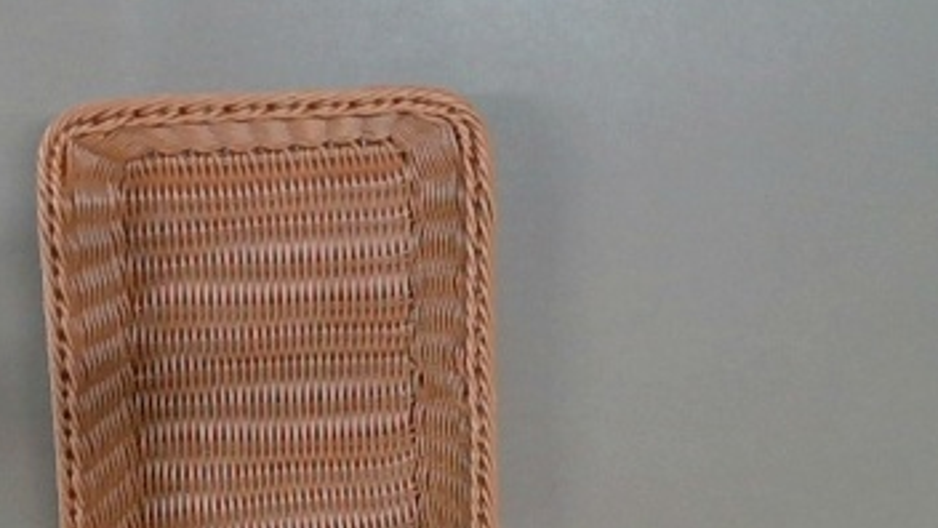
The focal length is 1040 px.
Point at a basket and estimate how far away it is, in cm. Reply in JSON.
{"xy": [267, 262], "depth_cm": 61.5}
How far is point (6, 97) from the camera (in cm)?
60.6
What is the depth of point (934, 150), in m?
0.618
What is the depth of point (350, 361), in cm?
62.3
